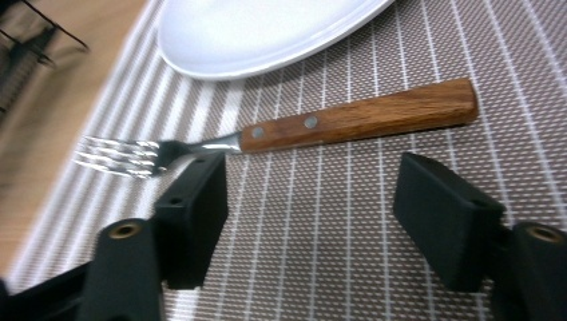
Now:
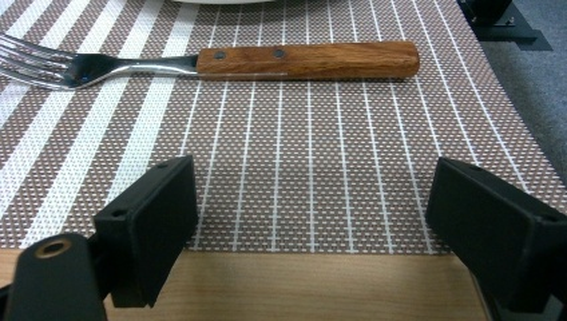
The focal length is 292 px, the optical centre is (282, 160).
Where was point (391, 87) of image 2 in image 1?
[447, 135]
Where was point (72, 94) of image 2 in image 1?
[157, 180]
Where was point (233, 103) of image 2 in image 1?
[275, 177]
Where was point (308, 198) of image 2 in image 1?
[345, 288]
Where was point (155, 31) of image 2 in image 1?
[213, 105]
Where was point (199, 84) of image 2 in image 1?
[248, 159]
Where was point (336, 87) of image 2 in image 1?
[379, 144]
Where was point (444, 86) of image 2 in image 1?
[527, 122]
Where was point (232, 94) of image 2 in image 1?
[274, 166]
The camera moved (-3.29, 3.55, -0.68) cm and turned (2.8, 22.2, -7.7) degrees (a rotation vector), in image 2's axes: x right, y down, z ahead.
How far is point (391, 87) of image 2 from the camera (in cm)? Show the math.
Match in image 1: (447, 135)
Lens distortion: small
Without the rotation = (447, 135) rotated by (-2.8, -22.2, 7.7) degrees = (320, 164)
Parallax in y = 164 - 87 = 77 px
Pixels from centre = 164 - 160 = 4 px
Depth = (focal length * move down - pixels from centre * move ahead) / parallax = (292 * 3.55 - 4 * (-0.68)) / 77 = (1036.6 - (-2.72)) / 77 = 1039.32 / 77 = 13.5 cm
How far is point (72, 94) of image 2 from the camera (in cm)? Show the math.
Match in image 1: (157, 180)
Lens distortion: small
Without the rotation = (157, 180) rotated by (-2.8, -22.2, 7.7) degrees = (-18, 171)
Parallax in x = -18 - 72 = -90 px
Pixels from centre = -18 - 282 = -300 px
Depth = (focal length * move right - pixels from centre * move ahead) / parallax = (292 * (-3.29) - (-300) * (-0.68)) / (-90) = (-960.68 - 204) / (-90) = -1164.68 / (-90) = 12.9 cm
